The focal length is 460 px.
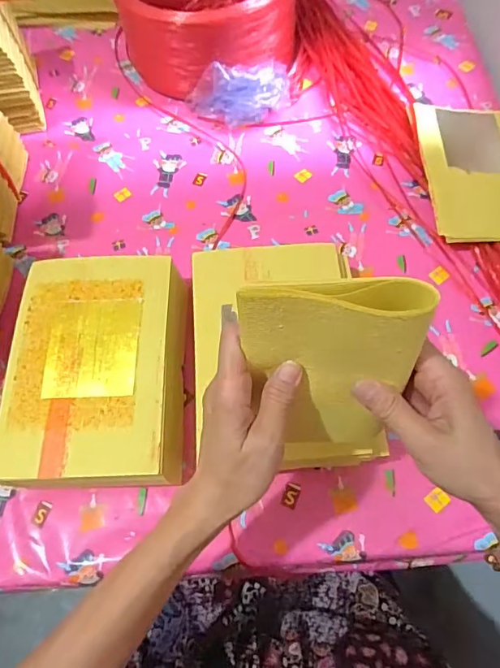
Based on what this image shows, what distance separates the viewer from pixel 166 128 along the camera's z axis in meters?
0.672

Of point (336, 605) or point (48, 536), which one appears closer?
point (48, 536)

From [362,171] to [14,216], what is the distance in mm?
472

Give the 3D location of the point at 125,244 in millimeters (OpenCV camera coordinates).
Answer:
(-161, -116, 589)

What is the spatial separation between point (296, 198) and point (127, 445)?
1.269 feet

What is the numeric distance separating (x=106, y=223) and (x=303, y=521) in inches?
17.39

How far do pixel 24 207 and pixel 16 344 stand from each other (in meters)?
0.251

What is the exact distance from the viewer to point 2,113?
598mm

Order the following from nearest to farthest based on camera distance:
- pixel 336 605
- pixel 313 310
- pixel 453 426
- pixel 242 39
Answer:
pixel 313 310
pixel 453 426
pixel 336 605
pixel 242 39

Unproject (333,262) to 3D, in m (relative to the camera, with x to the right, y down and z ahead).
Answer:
(0.090, -0.077, 0.493)

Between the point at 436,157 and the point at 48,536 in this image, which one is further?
the point at 436,157

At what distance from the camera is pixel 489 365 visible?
0.505 m

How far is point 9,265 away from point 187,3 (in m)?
0.523

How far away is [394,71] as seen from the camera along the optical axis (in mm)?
694

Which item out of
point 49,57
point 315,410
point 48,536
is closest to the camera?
point 315,410

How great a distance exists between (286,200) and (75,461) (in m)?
0.411

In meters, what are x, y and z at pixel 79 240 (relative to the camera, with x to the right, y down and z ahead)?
(-0.224, -0.123, 0.599)

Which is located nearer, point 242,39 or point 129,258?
point 129,258

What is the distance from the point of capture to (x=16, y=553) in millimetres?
441

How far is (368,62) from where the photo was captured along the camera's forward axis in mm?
696

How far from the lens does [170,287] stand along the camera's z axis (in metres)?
0.487

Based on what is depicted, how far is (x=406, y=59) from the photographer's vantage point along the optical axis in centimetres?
71.0

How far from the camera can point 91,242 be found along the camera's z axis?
23.45 inches
